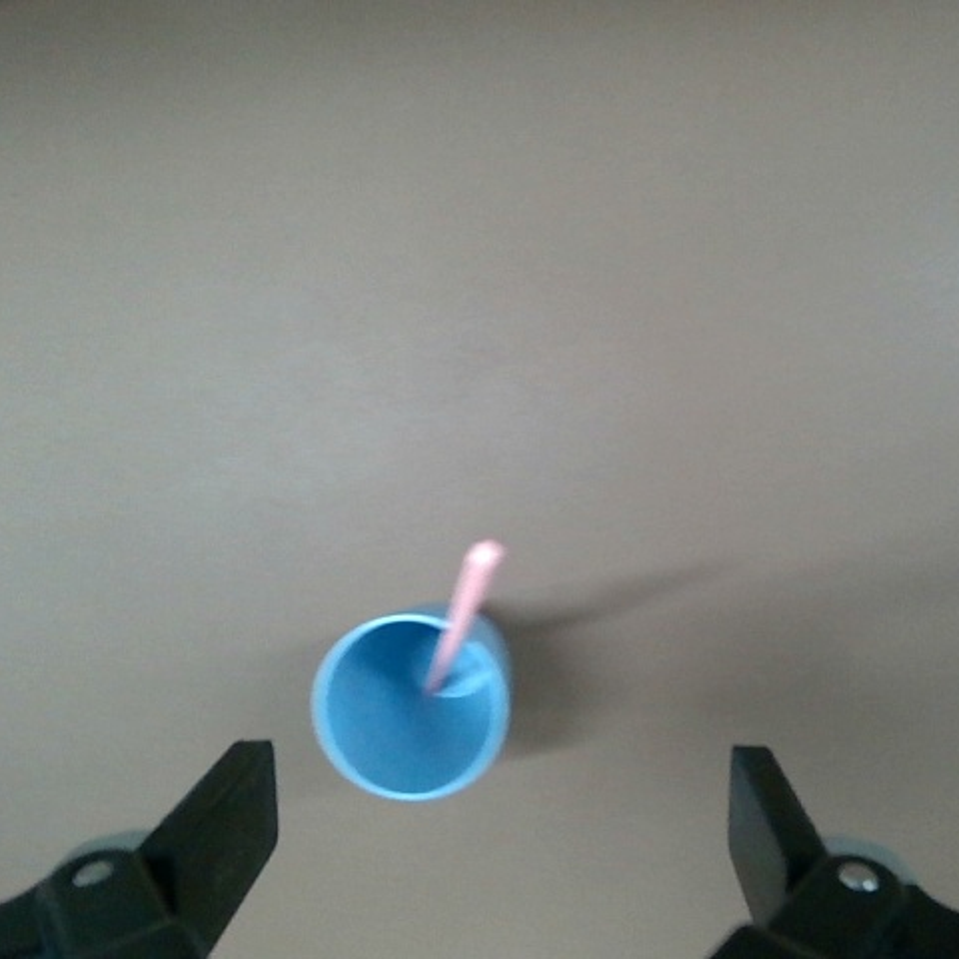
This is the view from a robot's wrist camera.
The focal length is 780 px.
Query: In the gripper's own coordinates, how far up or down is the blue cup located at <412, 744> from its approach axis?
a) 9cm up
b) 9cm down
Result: b)
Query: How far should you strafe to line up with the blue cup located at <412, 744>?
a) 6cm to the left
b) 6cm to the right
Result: a)
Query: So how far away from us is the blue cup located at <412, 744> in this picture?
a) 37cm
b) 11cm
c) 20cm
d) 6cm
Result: a)
